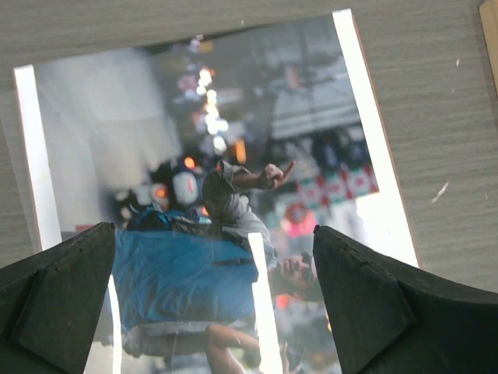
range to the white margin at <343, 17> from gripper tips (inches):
10
